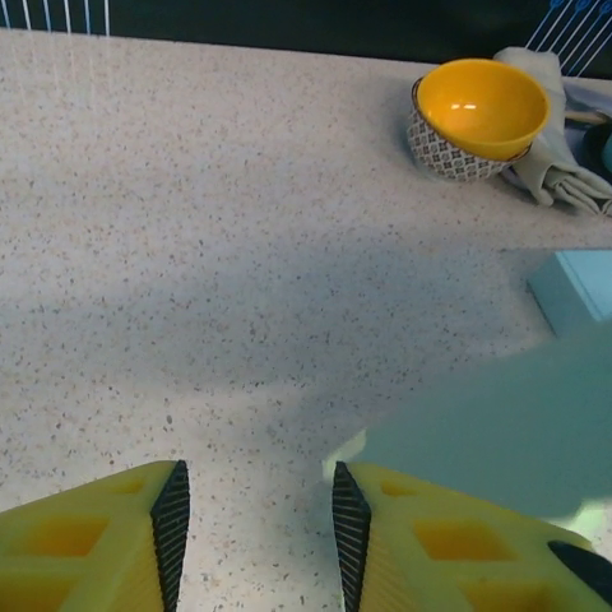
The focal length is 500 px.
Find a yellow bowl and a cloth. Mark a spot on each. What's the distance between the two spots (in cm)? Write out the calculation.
Yellow bowl: at (482, 105), depth ≈ 46.3 cm
Cloth: at (548, 171), depth ≈ 44.8 cm
Offset across the image ≈ 8.5 cm
Depth offset = 46.3 - 44.8 = 1.5 cm
Total distance = sqrt(offset across the image^2 + depth offset^2) = sqrt(8.5^2 + 1.5^2) = 8.6 cm
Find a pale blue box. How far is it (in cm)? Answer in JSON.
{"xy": [582, 287], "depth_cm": 38.2}
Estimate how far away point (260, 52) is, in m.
0.54
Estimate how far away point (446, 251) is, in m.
0.43
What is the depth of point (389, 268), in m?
0.41
